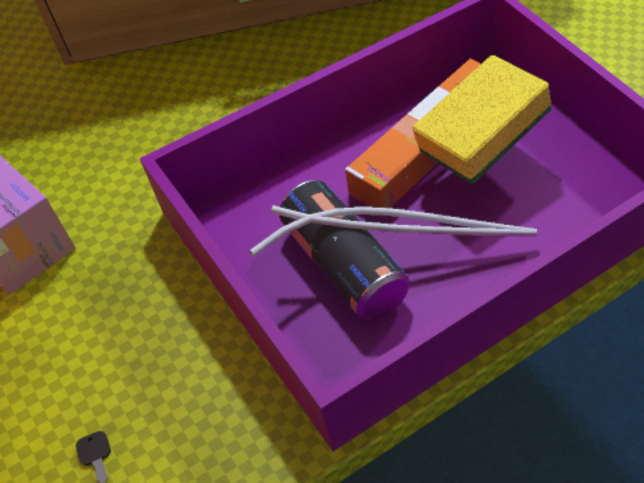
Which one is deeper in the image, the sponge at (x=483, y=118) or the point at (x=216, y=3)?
The point at (x=216, y=3).
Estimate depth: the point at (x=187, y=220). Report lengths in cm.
71.7 centimeters.
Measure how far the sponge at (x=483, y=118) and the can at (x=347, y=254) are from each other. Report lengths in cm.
17.3 centimeters.
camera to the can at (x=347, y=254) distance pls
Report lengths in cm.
70.1 centimeters.
